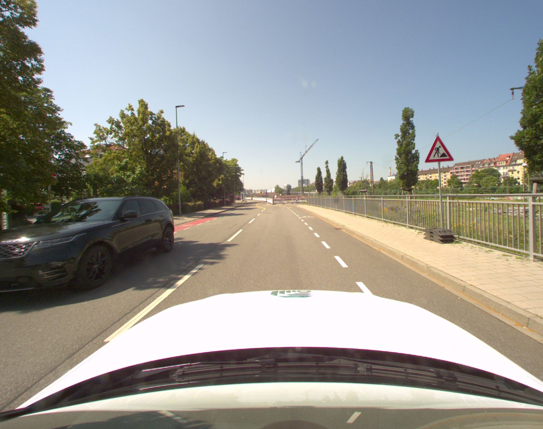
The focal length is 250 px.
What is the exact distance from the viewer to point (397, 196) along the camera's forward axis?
10.3 metres

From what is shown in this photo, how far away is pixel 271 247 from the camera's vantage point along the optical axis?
755 centimetres

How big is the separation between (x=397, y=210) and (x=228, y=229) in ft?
25.2

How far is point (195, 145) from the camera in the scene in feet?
108

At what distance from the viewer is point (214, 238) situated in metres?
9.68

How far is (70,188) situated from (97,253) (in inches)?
724

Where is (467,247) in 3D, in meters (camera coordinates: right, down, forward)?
(4.86, 0.80, 5.90)

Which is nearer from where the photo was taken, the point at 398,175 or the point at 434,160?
the point at 434,160

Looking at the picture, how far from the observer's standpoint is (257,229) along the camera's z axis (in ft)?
38.8

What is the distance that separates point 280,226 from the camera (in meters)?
13.1

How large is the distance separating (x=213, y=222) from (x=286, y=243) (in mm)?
9871

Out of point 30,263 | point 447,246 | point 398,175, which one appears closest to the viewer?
point 30,263

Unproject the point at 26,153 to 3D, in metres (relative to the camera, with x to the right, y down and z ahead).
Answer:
(-8.70, -2.18, 9.34)

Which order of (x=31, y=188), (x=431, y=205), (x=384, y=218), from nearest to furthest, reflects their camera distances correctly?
1. (x=431, y=205)
2. (x=31, y=188)
3. (x=384, y=218)

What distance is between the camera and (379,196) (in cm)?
1227

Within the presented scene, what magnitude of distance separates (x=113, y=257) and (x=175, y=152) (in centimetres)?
1993

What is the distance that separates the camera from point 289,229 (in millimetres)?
11768

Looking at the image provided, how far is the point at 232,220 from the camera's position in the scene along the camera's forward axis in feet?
57.5

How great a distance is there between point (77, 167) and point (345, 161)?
23.3 metres

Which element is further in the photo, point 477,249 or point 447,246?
point 447,246

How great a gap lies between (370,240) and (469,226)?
2848 millimetres

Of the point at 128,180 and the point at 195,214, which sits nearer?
the point at 128,180

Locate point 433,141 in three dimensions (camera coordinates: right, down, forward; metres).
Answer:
(4.52, -1.99, 6.50)
